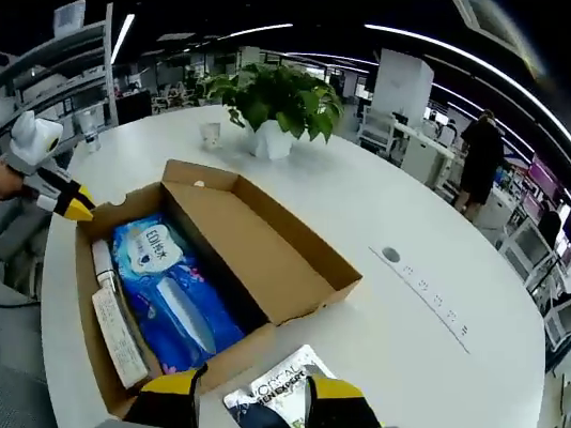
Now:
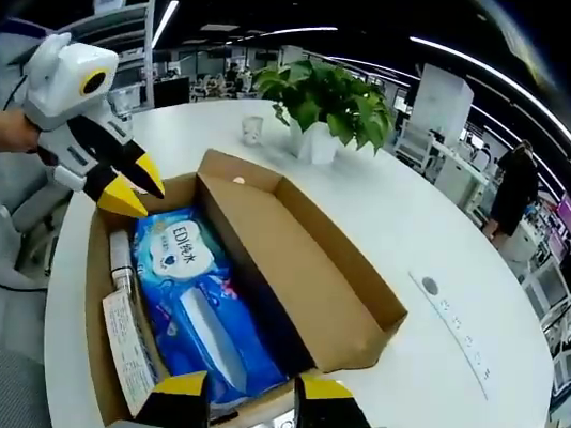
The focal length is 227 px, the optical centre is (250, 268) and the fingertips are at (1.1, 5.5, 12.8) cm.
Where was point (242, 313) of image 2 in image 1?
[209, 291]
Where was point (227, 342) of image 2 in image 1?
[198, 316]
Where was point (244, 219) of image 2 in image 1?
[206, 218]
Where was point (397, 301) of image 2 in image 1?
[351, 268]
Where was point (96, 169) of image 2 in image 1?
[62, 195]
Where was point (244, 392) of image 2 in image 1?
[213, 353]
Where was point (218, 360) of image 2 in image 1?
[192, 330]
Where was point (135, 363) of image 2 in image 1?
[123, 341]
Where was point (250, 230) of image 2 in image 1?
[209, 224]
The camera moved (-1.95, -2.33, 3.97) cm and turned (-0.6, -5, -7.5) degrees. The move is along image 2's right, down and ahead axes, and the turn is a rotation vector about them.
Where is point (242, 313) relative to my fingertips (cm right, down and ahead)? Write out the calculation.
Same point in image 1: (209, 291)
Lens distortion: small
With the camera's turn undone = (209, 291) rotated by (0.6, 5, 7.5) degrees = (227, 284)
Parallax in y = 284 - 313 = -29 px
Pixels from centre = 284 - 268 = 16 px
Depth = (focal length × move down - pixels from centre × move ahead) / parallax = (227 × (-2.33) - 16 × 3.97) / (-29) = (-528.91 - 63.52) / (-29) = -592.43 / (-29) = 20.4 cm
Right of the camera = (x - centre x) × depth / focal length = (242 - 250) × 20.4 / 227 = -0.7 cm
Down from the camera = (y - centre y) × depth / focal length = (313 - 268) × 20.4 / 227 = 4.0 cm
Offset = (right, down, depth) - fingertips = (-0.7, 4.0, 20.4) - (1.1, 5.5, 12.8) = (-1.8, -1.5, 7.6) cm
Between the fingers? no
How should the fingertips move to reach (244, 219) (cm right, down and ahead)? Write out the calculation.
Same point in image 1: (206, 218)
Lens distortion: too large to triangulate
Depth by eye ≈ 25.2 cm
Right of the camera = (x - centre x) × depth / focal length = (244 - 250) × 25.2 / 227 = -0.7 cm
Down from the camera = (y - centre y) × depth / focal length = (219 - 268) × 25.2 / 227 = -5.4 cm
Offset = (right, down, depth) - fingertips = (-0.7, -5.4, 25.2) - (1.1, 5.5, 12.8) = (-1.8, -10.9, 12.4) cm
Between the fingers? no
